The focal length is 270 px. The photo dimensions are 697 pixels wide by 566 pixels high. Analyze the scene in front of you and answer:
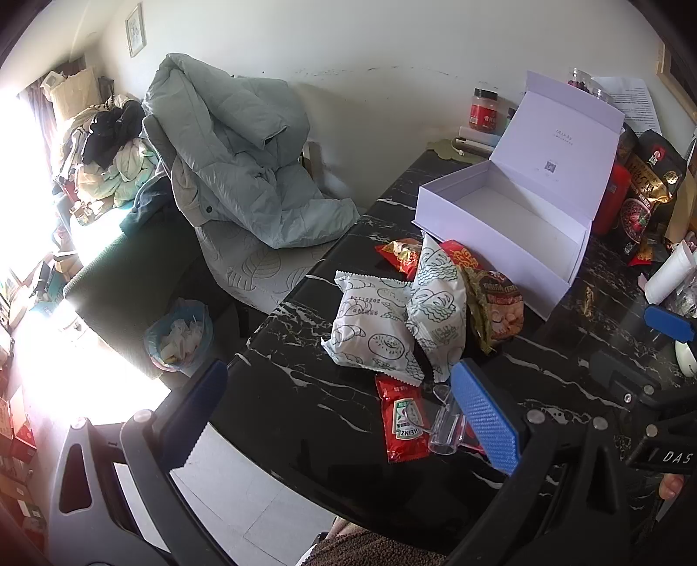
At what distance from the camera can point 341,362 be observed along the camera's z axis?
211 millimetres

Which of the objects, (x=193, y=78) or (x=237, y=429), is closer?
(x=237, y=429)

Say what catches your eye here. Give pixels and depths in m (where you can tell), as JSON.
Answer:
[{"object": "clear plastic clip", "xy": [444, 429]}, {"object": "open white box", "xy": [501, 227]}, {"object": "ketchup sachet", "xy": [403, 420], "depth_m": 0.183}]

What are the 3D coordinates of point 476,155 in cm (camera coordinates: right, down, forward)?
(33.4, -30.4, 54.8)

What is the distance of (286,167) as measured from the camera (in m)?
0.848

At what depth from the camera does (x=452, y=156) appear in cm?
53.7

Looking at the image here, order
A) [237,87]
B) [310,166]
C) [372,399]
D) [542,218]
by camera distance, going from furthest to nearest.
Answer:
[310,166] → [237,87] → [542,218] → [372,399]

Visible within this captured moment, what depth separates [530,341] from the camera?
224 millimetres

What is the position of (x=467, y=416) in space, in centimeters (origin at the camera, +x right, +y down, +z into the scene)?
(5.2, 5.6, 9.0)

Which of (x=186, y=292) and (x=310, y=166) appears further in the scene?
(x=310, y=166)

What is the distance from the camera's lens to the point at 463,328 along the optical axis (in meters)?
0.189

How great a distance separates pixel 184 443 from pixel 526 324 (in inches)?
12.16

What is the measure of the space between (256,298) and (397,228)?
1.492 feet

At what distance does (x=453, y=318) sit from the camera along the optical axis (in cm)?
18.0

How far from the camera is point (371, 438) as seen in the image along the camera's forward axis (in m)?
0.181

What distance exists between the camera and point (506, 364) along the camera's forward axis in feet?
0.697

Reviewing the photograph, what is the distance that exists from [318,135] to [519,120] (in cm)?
66.4

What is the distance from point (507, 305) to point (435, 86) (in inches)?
24.64
